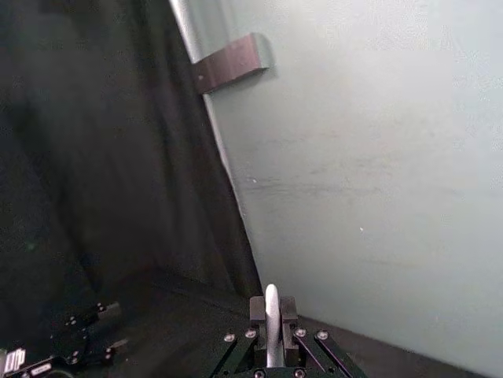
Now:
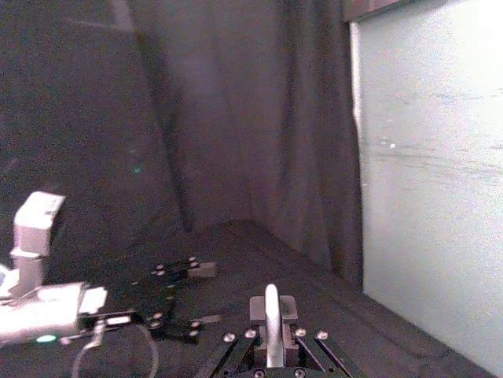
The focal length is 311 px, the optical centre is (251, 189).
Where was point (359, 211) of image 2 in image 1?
[245, 236]
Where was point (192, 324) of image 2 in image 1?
[106, 350]
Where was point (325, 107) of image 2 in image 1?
[198, 159]
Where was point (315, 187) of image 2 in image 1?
[204, 225]
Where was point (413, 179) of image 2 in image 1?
[273, 203]
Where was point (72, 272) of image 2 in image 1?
out of view
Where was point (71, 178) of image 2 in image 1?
out of view
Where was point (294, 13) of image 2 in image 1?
[157, 92]
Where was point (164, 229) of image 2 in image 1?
[72, 294]
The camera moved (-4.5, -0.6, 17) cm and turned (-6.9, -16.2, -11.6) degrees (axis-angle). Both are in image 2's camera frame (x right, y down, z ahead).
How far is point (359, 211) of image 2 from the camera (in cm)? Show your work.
Same point in image 1: (245, 236)
Lens distortion: small
Corrected for the turn = (245, 236) rotated by (6.9, 16.2, 11.6) degrees = (328, 206)
Disparity in x = 328 - 359 = -31 px
Pixels from centre = 328 - 251 = 77 px
Depth = (focal length × move right - pixels from centre × move ahead) / disparity = (311 × (-4.5) - 77 × 17) / (-31) = (-1399.5 - 1309) / (-31) = -2708.5 / (-31) = 87.4 cm
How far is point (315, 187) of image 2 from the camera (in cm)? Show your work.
Same point in image 1: (204, 225)
Lens distortion: small
Corrected for the turn = (204, 225) rotated by (6.9, 16.2, 11.6) degrees = (290, 186)
Disparity in x = 290 - 315 = -25 px
Pixels from centre = 290 - 251 = 39 px
Depth = (focal length × move right - pixels from centre × move ahead) / disparity = (311 × (-4.5) - 39 × 17) / (-25) = (-1399.5 - 663) / (-25) = -2062.5 / (-25) = 82.5 cm
